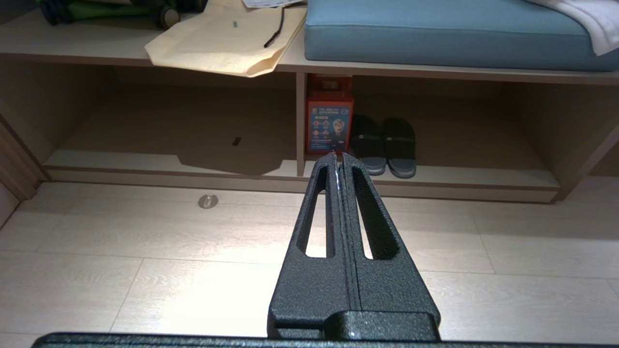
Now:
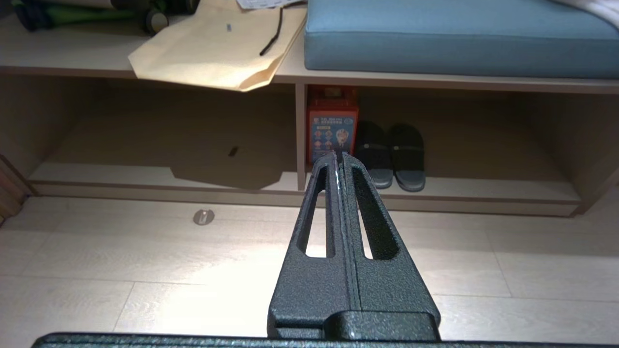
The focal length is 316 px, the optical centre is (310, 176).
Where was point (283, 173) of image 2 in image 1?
[283, 161]
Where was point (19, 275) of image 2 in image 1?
[36, 252]
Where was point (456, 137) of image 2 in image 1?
[446, 131]
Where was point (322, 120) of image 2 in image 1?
[320, 110]
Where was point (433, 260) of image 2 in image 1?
[423, 241]
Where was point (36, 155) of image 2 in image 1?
[51, 143]
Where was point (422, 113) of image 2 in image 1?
[414, 109]
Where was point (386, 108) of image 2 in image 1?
[380, 103]
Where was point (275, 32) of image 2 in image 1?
[277, 28]
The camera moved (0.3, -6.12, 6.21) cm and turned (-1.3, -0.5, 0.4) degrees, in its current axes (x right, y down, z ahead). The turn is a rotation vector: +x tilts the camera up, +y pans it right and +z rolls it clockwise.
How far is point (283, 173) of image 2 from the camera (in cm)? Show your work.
In image 1: (283, 161)
Lens distortion: small
Without the rotation = (283, 161) rotated by (1.3, 0.5, -0.4) degrees = (286, 154)
Parallax in y = 154 - 173 = -19 px
Pixels from centre = 154 - 176 = -22 px
Depth = (focal length · move down - pixels from centre · move ahead) / parallax = (316 · (-6.12) - (-22) · 6.21) / (-19) = (-1933.92 - (-136.62)) / (-19) = -1797.3 / (-19) = 94.6 cm
